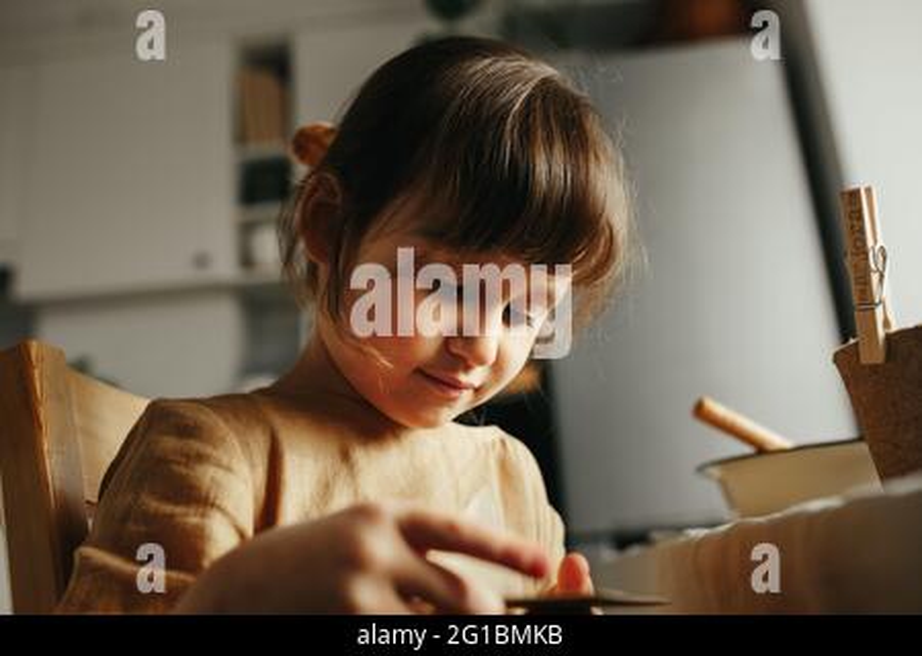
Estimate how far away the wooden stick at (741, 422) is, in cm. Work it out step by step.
Endpoints: (695, 401), (787, 449)
True size ≈ 8.2 cm
Size in the image = √((787 − 695)² + (449 − 401)²) = 104 px
Focal length ≈ 840 px
Depth = focal length × true size / size in the image = 840 × 8.2 / 104 = 66.2 cm
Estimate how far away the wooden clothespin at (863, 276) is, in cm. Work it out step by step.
Endpoints: (859, 185), (878, 364)
True size ≈ 8.9 cm
Size in the image = √((878 − 859)² + (364 − 185)²) = 180 px
Depth = focal length × true size / size in the image = 840 × 8.9 / 180 = 41.5 cm
